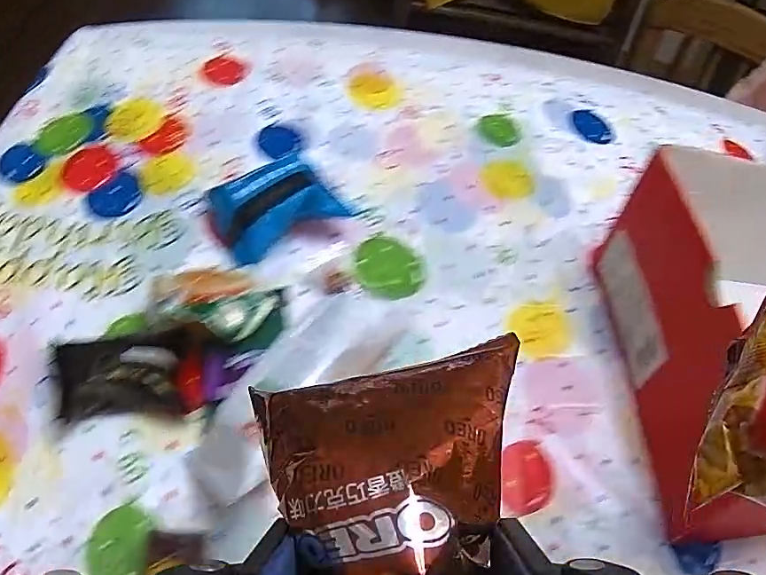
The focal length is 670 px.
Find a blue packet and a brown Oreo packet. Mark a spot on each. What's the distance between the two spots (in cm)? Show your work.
Blue packet: at (271, 206), depth: about 37.3 cm
Brown Oreo packet: at (391, 441), depth: about 14.7 cm
Difference across the image: about 13.3 cm
Depth difference = 37.3 - 14.7 = 22.6 cm
Straight-line distance = sqrt(difference across the image^2 + depth difference^2) = sqrt(13.3^2 + 22.6^2) = 26.2 cm
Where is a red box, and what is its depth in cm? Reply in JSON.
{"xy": [652, 317], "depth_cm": 36.5}
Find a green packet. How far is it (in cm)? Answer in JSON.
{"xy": [227, 312], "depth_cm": 31.6}
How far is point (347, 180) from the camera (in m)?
0.45
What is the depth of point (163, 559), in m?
0.29
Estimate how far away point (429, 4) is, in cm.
184.3
